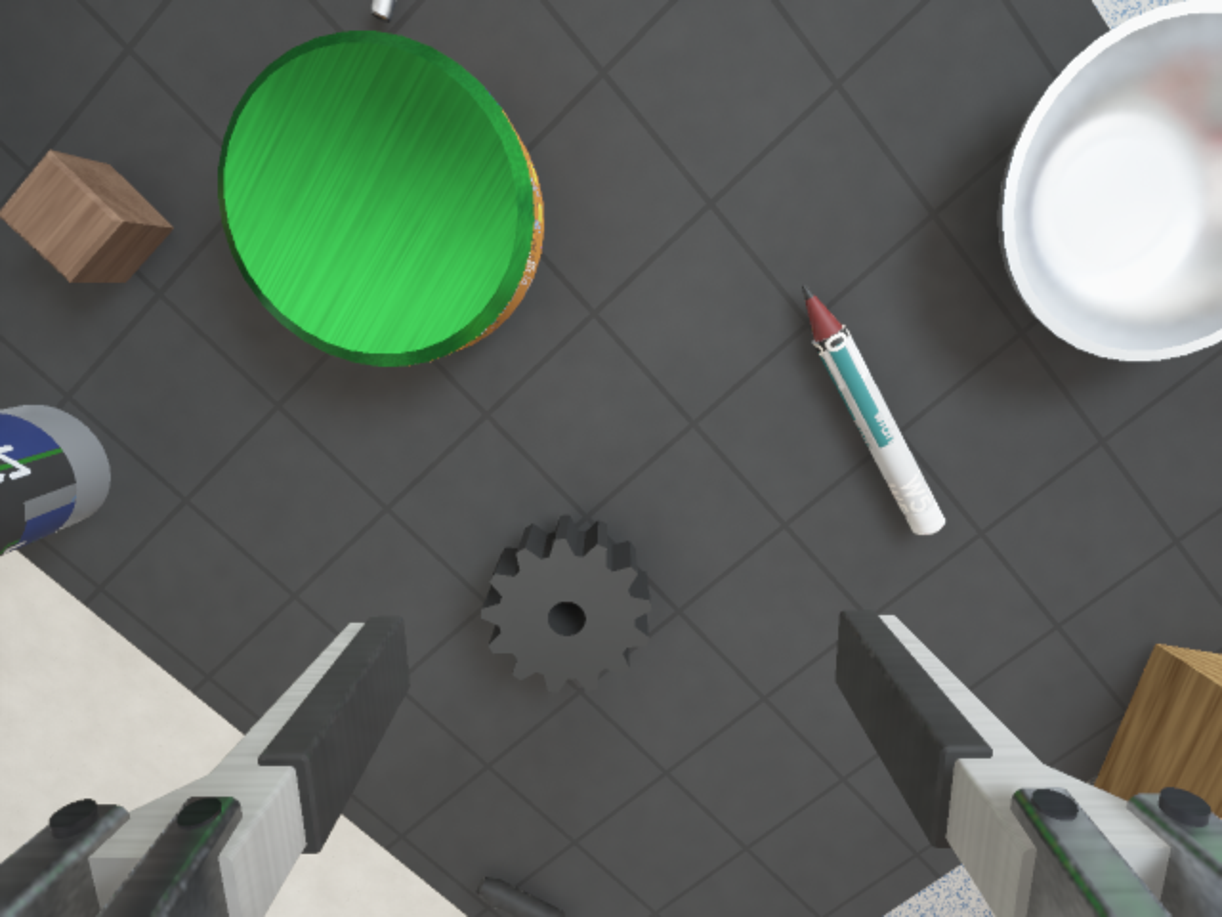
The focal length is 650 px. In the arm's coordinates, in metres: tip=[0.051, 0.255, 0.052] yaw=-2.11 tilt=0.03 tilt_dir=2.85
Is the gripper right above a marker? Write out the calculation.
Marker: pixel (873, 419)
Spot straight below the gripper: (616, 495)
Gap right in the picture ≈ 0.084 m
Gap up in the picture ≈ 0.028 m
Picture right, in the arm's axes = (cos(yaw), sin(yaw)) = (cos(-2.11), sin(-2.11)) = (-0.513, -0.858)
Picture up, in the arm's axes = (-sin(yaw), cos(yaw)) = (0.858, -0.513)
Move = gap right * picture right + gap up * picture up = 0.084 * (-0.513, -0.858) + 0.028 * (0.858, -0.513) = (-0.019, -0.086) m
New position = tip + move = (0.051, 0.255) + (-0.019, -0.086) = (0.032, 0.169) m
Distance to move = sqrt((-0.019)^2 + (-0.086)^2) = 0.088 m
Lined up (within 0.02 m)? 0.088 >= 0.02, so no
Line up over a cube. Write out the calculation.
Cube: pixel (84, 220)
Spot straight below the gripper: (616, 495)
Gap right in the picture ≈ -0.147 m
Gap up in the picture ≈ 0.092 m
Picture right, in the arm's axes = (cos(yaw), sin(yaw)) = (cos(-2.11), sin(-2.11)) = (-0.513, -0.858)
Picture up, in the arm's axes = (-sin(yaw), cos(yaw)) = (0.858, -0.513)
Move = gap right * picture right + gap up * picture up = -0.147 * (-0.513, -0.858) + 0.092 * (0.858, -0.513) = (0.154, 0.079) m
New position = tip + move = (0.051, 0.255) + (0.154, 0.079) = (0.205, 0.334) m
Distance to move = sqrt(0.154^2 + 0.079^2) = 0.173 m
Already lined up (within 0.02 m)? 0.173 >= 0.02, so no
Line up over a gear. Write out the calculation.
Gear: pixel (566, 627)
Spot straight below the gripper: (616, 495)
Gap right in the picture ≈ -0.018 m
Gap up in the picture ≈ -0.041 m
Picture right, in the arm's axes = (cos(yaw), sin(yaw)) = (cos(-2.11), sin(-2.11)) = (-0.513, -0.858)
Picture up, in the arm's axes = (-sin(yaw), cos(yaw)) = (0.858, -0.513)
Move = gap right * picture right + gap up * picture up = -0.018 * (-0.513, -0.858) + (-0.041) * (0.858, -0.513) = (-0.026, 0.036) m
New position = tip + move = (0.051, 0.255) + (-0.026, 0.036) = (0.025, 0.291) m
Distance to move = sqrt((-0.026)^2 + 0.036^2) = 0.044 m
Already lined up (within 0.02 m)? 0.044 >= 0.02, so no
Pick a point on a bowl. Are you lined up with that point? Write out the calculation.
Bowl: pixel (1125, 191)
Spot straight below the gripper: (616, 495)
Gap right in the picture ≈ 0.158 m
Gap up in the picture ≈ 0.097 m
Picture right, in the arm's axes = (cos(yaw), sin(yaw)) = (cos(-2.11), sin(-2.11)) = (-0.513, -0.858)
Picture up, in the arm's axes = (-sin(yaw), cos(yaw)) = (0.858, -0.513)
Move = gap right * picture right + gap up * picture up = 0.158 * (-0.513, -0.858) + 0.097 * (0.858, -0.513) = (0.002, -0.185) m
New position = tip + move = (0.051, 0.255) + (0.002, -0.185) = (0.053, 0.070) m
Distance to move = sqrt(0.002^2 + (-0.185)^2) = 0.185 m
Lined up (within 0.02 m)? 0.185 >= 0.02, so no
